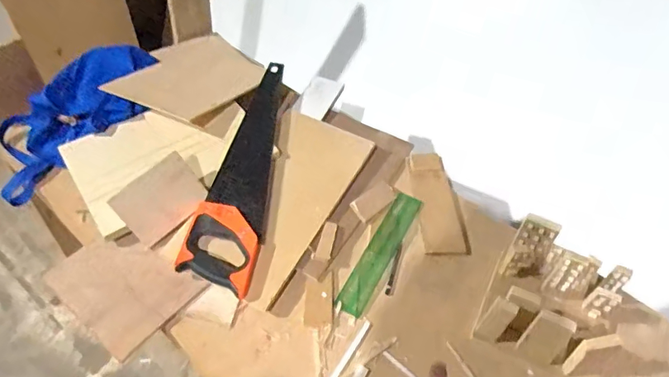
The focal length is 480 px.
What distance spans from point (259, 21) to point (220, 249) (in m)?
0.921

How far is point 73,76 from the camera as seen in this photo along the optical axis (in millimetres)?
871

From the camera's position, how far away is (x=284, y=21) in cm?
146.6

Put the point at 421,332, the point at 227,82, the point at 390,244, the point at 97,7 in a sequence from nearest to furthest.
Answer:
the point at 421,332, the point at 390,244, the point at 227,82, the point at 97,7

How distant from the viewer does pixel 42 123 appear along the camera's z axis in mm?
860

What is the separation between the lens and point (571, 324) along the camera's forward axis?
61.8 centimetres

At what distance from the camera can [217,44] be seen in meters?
1.098

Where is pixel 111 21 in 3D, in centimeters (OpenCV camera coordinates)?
(-82.1, -61.5, 176.8)

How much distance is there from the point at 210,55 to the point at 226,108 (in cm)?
22.8

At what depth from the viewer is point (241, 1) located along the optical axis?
1.419 metres

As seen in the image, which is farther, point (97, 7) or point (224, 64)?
point (97, 7)

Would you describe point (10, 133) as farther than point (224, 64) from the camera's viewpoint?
No

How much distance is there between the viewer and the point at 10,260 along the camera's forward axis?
1566 mm

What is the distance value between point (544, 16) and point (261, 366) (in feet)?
4.216

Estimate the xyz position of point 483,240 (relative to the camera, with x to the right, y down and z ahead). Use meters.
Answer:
(0.258, 0.089, 0.833)

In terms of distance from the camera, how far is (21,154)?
86.9cm

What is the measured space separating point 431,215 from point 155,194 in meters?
0.467

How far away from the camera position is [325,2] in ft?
4.784

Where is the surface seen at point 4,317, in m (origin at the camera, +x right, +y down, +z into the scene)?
(-1.058, 0.414, 1.541)

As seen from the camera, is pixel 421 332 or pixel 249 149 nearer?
pixel 421 332

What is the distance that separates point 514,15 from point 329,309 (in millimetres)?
1129

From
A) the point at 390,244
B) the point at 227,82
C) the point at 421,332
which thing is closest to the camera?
the point at 421,332

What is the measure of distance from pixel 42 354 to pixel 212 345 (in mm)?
1049
